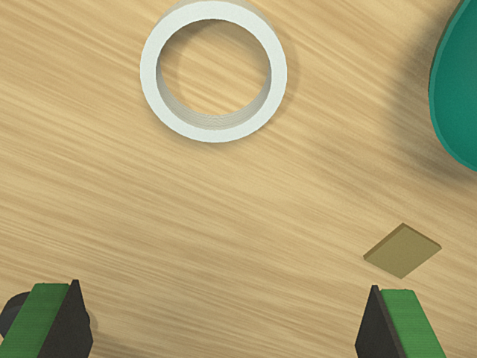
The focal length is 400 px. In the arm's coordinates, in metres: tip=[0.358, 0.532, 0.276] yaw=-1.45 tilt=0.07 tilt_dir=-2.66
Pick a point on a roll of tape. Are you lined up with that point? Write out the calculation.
Roll of tape: pixel (200, 121)
Where the gripper would land: (224, 49)
Gap right in the image ≈ -0.016 m
Gap up in the image ≈ -0.048 m
Image right, in the arm's axes = (cos(yaw), sin(yaw)) = (cos(-1.45), sin(-1.45)) = (0.121, -0.993)
Image up, in the arm's axes = (-sin(yaw), cos(yaw)) = (0.993, 0.121)
Move = gap right * image right + gap up * image up = -0.016 * (0.121, -0.993) + (-0.048) * (0.993, 0.121) = (-0.050, 0.010) m
Target = tip + move = (0.358, 0.532) + (-0.050, 0.010) = (0.308, 0.542) m
Length of the move = sqrt((-0.050)^2 + 0.010^2) = 0.051 m
Lined up (within 0.02 m)? 0.051 >= 0.02, so no
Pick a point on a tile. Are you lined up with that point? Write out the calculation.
Tile: pixel (402, 251)
Where the gripper would land: (224, 49)
Gap right in the image ≈ 0.175 m
Gap up in the image ≈ -0.188 m
Image right, in the arm's axes = (cos(yaw), sin(yaw)) = (cos(-1.45), sin(-1.45)) = (0.121, -0.993)
Image up, in the arm's axes = (-sin(yaw), cos(yaw)) = (0.993, 0.121)
Move = gap right * image right + gap up * image up = 0.175 * (0.121, -0.993) + (-0.188) * (0.993, 0.121) = (-0.166, -0.197) m
Target = tip + move = (0.358, 0.532) + (-0.166, -0.197) = (0.192, 0.335) m
Length of the move = sqrt((-0.166)^2 + (-0.197)^2) = 0.258 m
Lined up (within 0.02 m)? 0.258 >= 0.02, so no
